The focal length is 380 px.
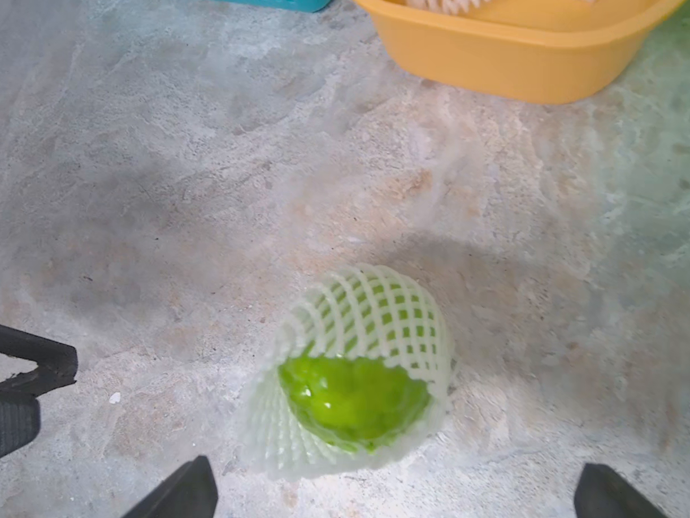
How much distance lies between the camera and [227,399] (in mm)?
246

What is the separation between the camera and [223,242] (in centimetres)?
26.5

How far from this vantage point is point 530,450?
180 millimetres

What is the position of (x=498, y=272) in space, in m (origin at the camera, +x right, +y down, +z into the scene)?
(0.085, 0.007, 0.199)

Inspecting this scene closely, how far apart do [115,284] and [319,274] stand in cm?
15.4

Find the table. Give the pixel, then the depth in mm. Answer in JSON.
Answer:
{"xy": [631, 315], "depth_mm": 172}

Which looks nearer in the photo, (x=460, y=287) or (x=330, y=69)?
(x=460, y=287)

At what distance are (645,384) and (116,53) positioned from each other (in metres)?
0.420

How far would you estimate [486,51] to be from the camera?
0.165m

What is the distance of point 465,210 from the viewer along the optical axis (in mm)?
210

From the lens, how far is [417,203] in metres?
0.221

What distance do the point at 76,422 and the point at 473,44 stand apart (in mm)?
329

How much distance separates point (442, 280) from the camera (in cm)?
20.9

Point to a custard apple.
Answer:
[354, 402]

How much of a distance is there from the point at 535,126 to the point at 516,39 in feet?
0.224

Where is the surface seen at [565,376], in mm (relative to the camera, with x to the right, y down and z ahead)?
(113, 56, 179)

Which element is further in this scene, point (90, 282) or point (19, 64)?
point (19, 64)

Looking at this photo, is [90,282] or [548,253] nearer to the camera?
[548,253]

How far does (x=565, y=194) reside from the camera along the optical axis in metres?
0.192
